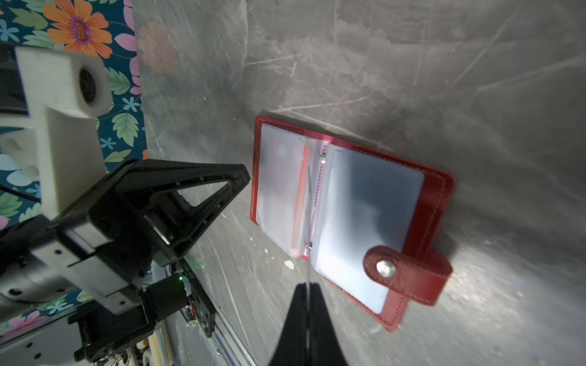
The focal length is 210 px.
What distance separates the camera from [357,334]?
160 millimetres

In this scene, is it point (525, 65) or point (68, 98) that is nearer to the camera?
point (525, 65)

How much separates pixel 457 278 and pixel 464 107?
0.082m

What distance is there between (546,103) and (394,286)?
3.82 inches

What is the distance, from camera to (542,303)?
8.9cm

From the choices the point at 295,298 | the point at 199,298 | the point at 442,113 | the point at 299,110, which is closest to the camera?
the point at 295,298

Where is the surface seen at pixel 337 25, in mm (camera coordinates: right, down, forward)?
(19, -88, 127)

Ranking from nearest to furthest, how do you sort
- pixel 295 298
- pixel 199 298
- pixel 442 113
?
pixel 295 298 < pixel 442 113 < pixel 199 298

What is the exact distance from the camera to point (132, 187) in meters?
0.130

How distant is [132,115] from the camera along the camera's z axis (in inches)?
19.80

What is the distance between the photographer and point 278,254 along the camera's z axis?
0.208m

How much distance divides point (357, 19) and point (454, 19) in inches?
1.95

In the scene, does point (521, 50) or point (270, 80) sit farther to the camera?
point (270, 80)

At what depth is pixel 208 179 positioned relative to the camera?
0.152 metres

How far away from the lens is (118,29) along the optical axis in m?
0.437

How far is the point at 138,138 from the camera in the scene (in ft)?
1.727

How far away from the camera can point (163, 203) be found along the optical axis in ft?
0.489

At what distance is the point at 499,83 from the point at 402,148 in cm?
4.5

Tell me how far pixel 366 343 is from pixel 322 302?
0.388 feet

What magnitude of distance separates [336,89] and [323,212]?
81mm

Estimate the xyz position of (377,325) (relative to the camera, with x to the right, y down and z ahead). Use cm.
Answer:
(5.0, 10.0, 14.6)

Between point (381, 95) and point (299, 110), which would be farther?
point (299, 110)

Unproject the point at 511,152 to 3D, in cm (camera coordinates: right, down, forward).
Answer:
(8.7, -1.0, 8.7)
